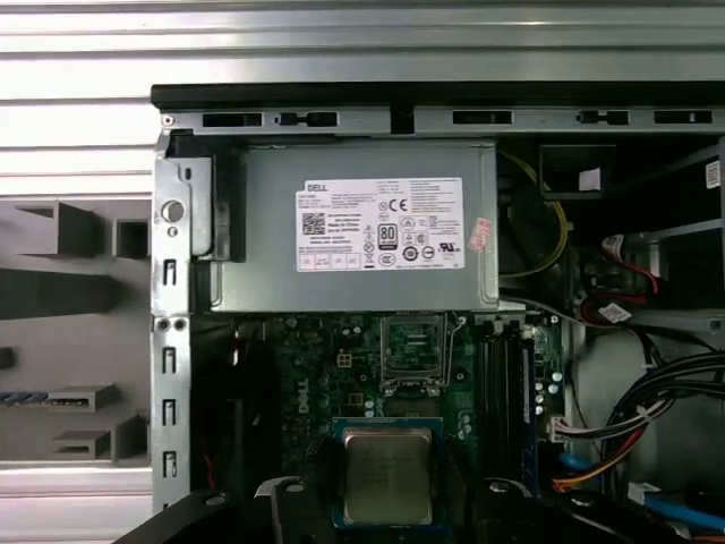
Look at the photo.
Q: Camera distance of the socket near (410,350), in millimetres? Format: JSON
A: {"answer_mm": 347}
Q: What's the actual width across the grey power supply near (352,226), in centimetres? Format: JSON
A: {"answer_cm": 7.9}
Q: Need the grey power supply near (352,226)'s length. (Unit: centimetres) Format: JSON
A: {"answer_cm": 11.6}
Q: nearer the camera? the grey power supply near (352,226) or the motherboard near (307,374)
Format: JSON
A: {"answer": "grey power supply"}
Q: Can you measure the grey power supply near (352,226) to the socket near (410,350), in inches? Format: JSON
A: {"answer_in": 6.5}
